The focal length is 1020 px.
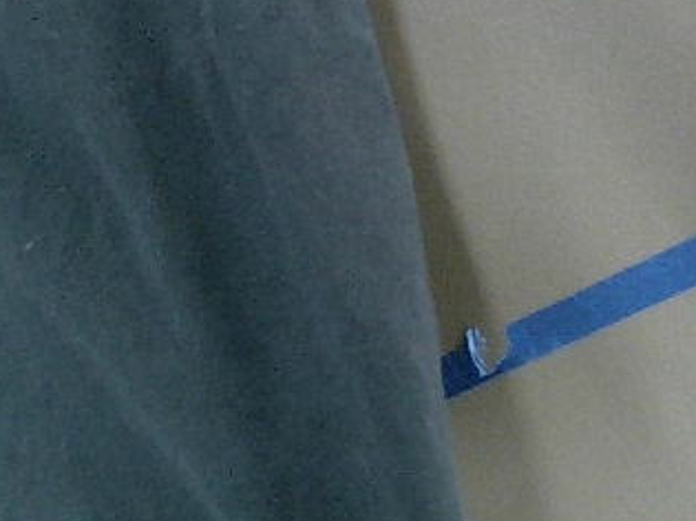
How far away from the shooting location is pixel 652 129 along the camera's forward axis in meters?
0.231

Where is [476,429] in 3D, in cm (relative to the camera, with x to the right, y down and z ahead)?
(3.0, 4.0, 24.5)

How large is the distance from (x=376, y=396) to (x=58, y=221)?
108 mm

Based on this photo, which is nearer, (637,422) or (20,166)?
(637,422)

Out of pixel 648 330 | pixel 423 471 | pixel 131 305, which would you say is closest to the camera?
pixel 423 471

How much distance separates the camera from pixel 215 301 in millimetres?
237

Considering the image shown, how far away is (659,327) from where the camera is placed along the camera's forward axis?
0.230 meters

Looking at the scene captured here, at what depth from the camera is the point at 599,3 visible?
0.236m

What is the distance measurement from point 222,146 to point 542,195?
76 mm

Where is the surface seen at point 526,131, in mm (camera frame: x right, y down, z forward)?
(43, -31, 242)

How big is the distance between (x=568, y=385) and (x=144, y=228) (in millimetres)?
108

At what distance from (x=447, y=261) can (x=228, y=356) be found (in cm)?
5.8

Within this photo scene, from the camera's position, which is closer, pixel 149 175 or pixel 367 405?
pixel 367 405

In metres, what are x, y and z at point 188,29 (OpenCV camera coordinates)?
(-0.039, -0.057, 0.247)

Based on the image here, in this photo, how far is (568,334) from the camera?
9.35 inches

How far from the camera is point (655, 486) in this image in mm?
230

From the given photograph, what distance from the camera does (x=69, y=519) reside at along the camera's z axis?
10.05 inches

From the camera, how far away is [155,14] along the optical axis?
10.00 inches

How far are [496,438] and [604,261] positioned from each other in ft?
0.159

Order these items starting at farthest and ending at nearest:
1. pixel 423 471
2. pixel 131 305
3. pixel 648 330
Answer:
pixel 131 305 > pixel 648 330 > pixel 423 471

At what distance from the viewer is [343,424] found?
20.6 centimetres

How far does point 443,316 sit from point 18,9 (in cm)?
14.2

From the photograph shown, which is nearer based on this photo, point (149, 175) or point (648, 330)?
point (648, 330)
